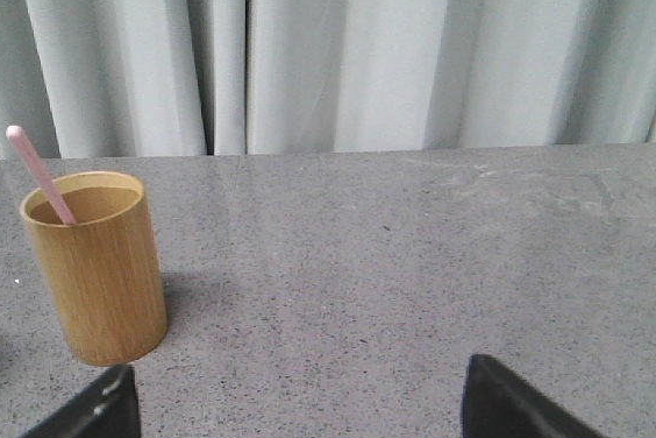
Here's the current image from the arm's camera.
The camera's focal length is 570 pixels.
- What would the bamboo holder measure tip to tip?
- Probably 147 mm.
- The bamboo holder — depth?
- 389 mm from the camera.
